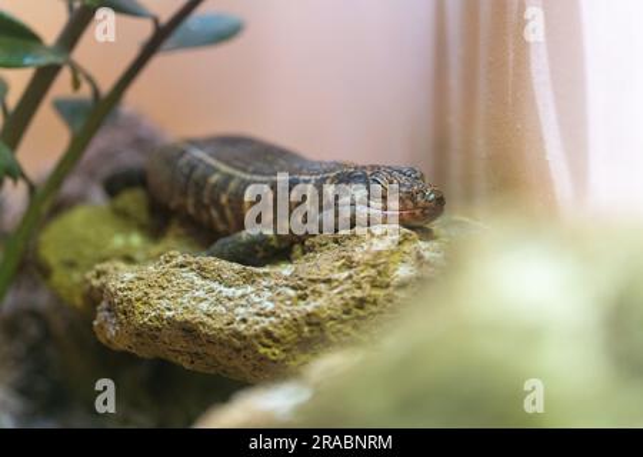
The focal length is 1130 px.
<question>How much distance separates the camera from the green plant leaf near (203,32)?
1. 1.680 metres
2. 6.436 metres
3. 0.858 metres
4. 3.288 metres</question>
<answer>3.</answer>
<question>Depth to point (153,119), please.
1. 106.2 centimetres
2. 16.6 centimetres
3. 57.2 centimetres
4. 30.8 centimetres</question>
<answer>1.</answer>
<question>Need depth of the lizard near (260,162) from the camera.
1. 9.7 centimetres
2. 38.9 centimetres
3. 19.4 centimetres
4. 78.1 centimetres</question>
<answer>4.</answer>
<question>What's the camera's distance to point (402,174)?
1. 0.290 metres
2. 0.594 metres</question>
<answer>2.</answer>
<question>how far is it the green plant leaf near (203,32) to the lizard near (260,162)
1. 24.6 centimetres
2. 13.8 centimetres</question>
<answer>2.</answer>
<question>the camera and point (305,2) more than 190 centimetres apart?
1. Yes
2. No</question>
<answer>2.</answer>
